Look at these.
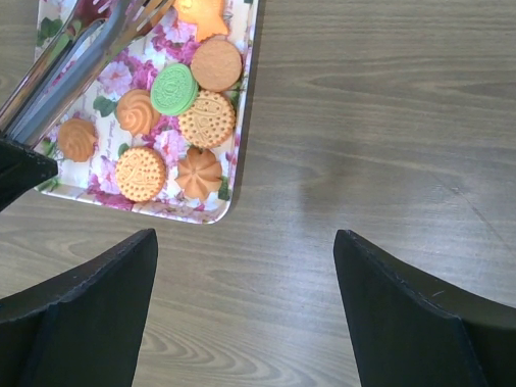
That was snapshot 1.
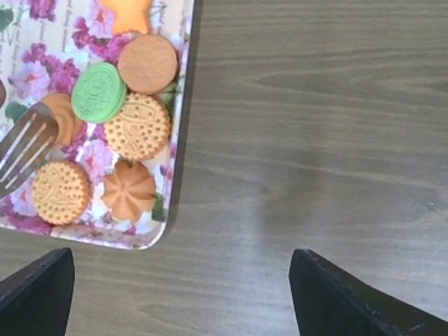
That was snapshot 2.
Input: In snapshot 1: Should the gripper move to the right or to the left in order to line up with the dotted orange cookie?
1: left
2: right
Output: 1
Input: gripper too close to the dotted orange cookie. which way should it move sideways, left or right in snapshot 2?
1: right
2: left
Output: 1
